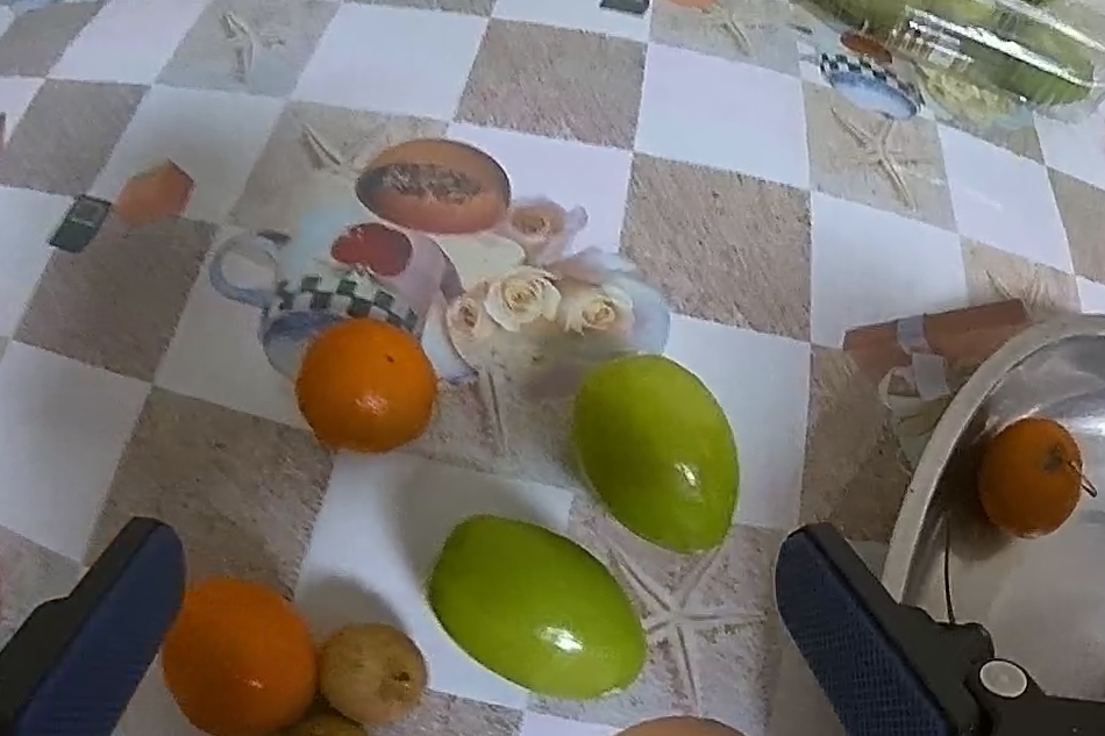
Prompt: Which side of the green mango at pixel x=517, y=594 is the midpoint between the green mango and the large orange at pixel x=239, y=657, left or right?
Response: left

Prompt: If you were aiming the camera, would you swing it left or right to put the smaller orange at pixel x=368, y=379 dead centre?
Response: left

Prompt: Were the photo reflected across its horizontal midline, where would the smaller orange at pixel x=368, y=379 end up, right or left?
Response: left

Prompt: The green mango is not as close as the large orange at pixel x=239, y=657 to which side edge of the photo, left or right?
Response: left

